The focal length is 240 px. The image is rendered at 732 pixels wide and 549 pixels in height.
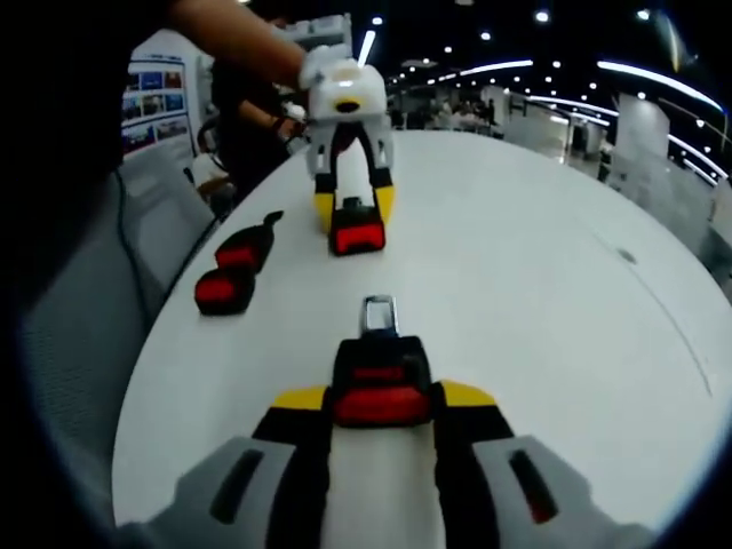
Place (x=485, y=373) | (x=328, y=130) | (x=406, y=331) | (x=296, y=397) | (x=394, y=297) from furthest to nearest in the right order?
(x=328, y=130) > (x=394, y=297) > (x=406, y=331) > (x=485, y=373) > (x=296, y=397)

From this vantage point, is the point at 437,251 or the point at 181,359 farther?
the point at 437,251

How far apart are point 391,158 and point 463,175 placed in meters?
0.287

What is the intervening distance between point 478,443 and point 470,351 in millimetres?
91

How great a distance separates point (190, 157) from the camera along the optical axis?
1450mm

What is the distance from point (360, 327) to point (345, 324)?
0.013m

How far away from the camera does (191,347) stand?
0.500 feet

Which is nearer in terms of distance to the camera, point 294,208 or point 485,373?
point 485,373

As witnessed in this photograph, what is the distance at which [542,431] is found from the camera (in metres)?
0.089

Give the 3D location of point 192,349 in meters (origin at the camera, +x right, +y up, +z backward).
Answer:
(-0.149, -0.058, -0.151)

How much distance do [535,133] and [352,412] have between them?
7.426 ft

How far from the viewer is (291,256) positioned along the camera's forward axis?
0.243 meters

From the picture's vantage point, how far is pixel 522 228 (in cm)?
26.3

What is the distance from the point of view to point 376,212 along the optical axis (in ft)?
0.811

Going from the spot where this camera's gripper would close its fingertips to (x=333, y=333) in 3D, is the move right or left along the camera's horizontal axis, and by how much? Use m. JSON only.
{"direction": "left", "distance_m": 0.032}

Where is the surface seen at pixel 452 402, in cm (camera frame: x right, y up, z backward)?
(3.2, -4.9, -8.4)

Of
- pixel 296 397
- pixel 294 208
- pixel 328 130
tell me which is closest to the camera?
pixel 296 397

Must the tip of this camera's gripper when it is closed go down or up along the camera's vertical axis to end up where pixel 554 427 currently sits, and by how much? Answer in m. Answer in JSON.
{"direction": "down", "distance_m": 0.023}

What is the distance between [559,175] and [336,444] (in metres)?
0.855

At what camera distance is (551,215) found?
0.974 feet

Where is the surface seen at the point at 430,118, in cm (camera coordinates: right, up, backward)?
(133.1, 376.0, -461.0)

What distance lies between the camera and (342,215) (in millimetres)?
244

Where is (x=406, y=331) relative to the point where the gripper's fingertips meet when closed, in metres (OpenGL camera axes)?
(0.018, 0.027, -0.034)

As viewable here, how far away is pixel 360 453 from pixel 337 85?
0.266 m

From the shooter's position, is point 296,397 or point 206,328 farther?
point 206,328

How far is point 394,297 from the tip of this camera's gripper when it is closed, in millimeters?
74

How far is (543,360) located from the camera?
0.125 meters
